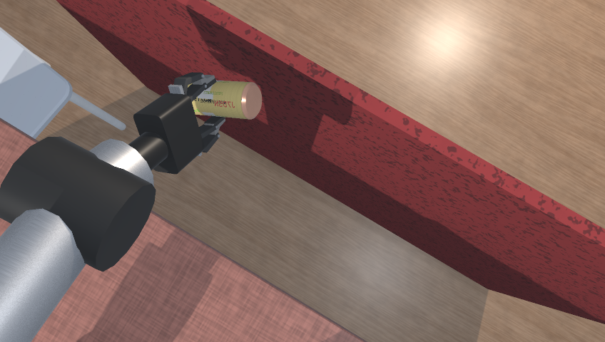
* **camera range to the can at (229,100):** 66.7 centimeters
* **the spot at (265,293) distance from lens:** 86.4 centimeters
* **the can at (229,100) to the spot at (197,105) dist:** 5.8 centimeters
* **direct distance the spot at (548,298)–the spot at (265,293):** 75.0 centimeters
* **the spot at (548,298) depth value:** 117.3 centimeters
